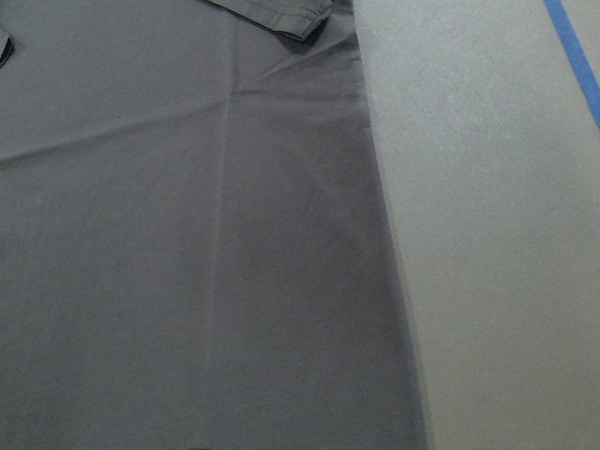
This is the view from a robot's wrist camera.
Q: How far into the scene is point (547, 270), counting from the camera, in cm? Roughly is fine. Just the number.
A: 24
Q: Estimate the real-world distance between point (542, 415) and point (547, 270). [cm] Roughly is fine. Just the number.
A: 8
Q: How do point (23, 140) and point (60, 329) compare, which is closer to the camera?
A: point (60, 329)
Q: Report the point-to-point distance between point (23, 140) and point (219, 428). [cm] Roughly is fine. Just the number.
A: 33
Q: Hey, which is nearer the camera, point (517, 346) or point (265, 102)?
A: point (517, 346)
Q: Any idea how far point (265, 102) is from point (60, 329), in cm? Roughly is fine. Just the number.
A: 23
